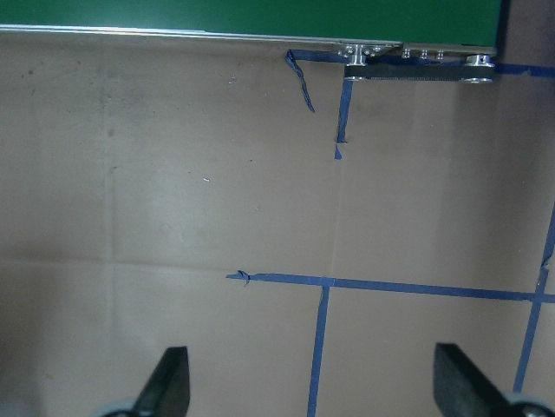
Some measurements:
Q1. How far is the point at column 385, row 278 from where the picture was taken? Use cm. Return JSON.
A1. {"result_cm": 45.7}

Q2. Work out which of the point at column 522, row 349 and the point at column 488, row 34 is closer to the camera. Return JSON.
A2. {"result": "point at column 488, row 34"}

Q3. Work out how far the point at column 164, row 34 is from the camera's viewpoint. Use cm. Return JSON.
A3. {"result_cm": 34.3}

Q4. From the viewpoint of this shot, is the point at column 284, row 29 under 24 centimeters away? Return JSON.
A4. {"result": false}

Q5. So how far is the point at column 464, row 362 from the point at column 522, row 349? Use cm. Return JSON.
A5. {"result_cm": 42.6}

